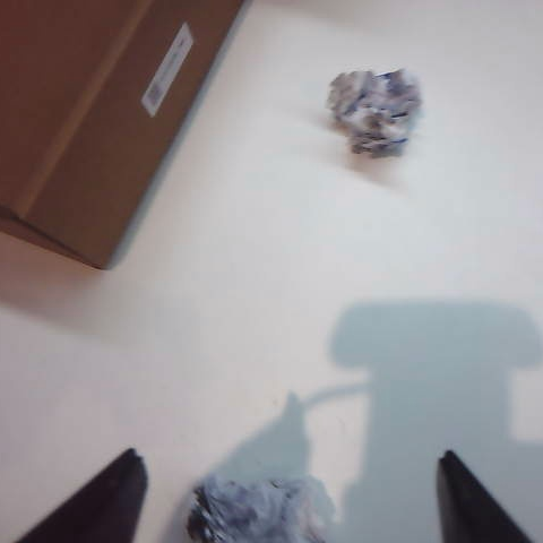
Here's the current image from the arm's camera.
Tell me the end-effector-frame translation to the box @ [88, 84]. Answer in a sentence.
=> Travel 8.4 centimeters left, 4.2 centimeters up and 12.8 centimeters forward.
